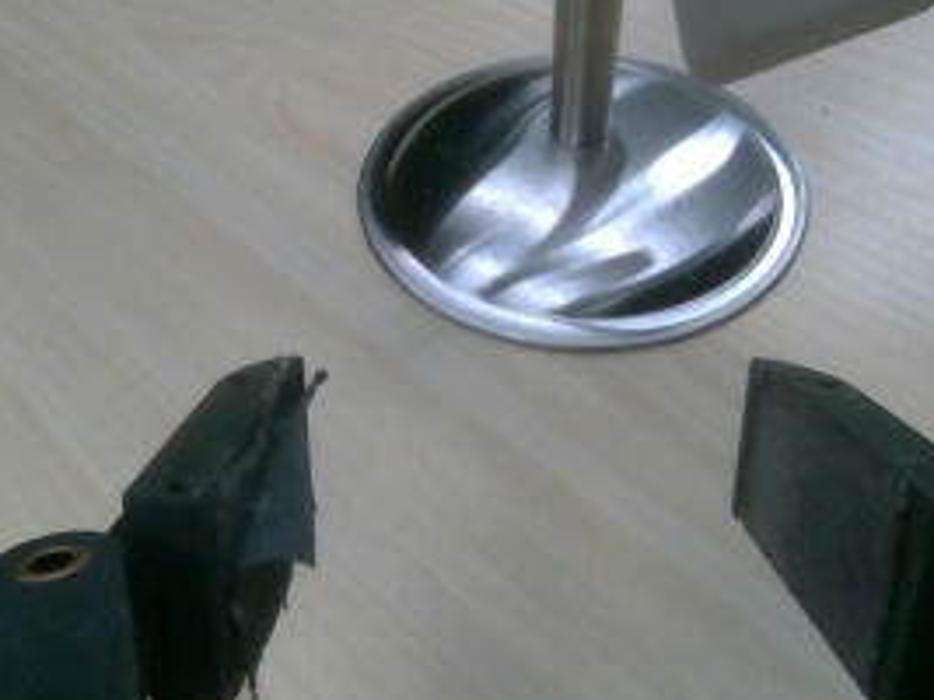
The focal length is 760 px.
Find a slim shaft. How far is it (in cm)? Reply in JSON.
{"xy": [575, 99], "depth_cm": 23.0}
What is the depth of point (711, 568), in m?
0.178
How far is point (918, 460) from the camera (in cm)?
7.2
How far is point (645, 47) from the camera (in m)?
0.307
